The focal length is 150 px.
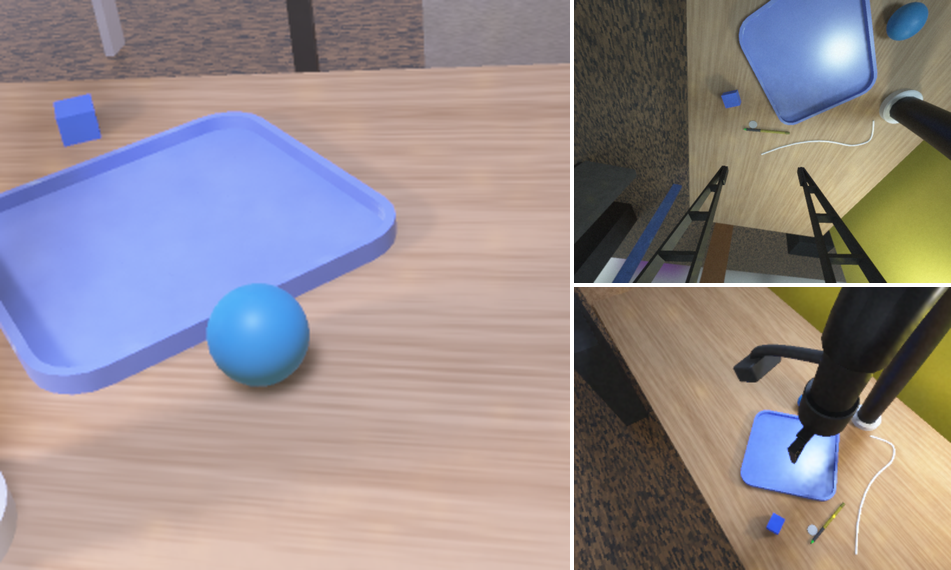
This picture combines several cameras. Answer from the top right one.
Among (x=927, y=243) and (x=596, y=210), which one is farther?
(x=596, y=210)

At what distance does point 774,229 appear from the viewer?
2.602ft

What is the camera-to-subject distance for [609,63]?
3.555ft

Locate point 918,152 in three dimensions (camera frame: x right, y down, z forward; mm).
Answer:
(558, 39, 543)

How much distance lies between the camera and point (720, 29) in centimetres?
31.6

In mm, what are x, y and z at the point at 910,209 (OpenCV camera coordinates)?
(515, 238, 529)

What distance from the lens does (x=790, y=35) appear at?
31.8cm

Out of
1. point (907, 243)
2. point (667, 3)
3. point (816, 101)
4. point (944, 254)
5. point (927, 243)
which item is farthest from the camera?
point (667, 3)

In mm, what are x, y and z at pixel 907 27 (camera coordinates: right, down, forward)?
(256, -202, 267)

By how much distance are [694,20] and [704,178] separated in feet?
1.568

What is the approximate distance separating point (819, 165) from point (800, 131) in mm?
160

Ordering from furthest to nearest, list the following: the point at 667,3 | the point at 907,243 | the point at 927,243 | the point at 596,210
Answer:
the point at 596,210 → the point at 667,3 → the point at 907,243 → the point at 927,243

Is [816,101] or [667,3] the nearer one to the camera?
[816,101]

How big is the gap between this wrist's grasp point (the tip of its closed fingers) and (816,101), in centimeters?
31.9

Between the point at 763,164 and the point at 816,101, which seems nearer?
the point at 816,101

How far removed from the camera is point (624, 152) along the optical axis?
1.556 m

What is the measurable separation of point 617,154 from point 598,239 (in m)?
1.019

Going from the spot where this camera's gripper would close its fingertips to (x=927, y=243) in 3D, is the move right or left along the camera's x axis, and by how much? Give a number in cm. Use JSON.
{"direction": "right", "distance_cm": 50.6}

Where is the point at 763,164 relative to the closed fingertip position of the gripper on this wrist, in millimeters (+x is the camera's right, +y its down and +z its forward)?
(1, 56, 390)

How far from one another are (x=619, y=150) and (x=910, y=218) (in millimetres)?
2209

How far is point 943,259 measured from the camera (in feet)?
1.396

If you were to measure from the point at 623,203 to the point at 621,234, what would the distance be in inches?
15.58

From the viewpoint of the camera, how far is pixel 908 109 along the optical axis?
0.342 meters

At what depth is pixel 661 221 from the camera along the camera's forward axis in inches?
58.00

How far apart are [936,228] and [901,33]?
1.827 ft

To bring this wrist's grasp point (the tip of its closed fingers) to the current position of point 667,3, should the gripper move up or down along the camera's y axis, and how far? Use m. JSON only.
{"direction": "up", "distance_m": 0.840}

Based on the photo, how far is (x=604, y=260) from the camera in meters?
1.799
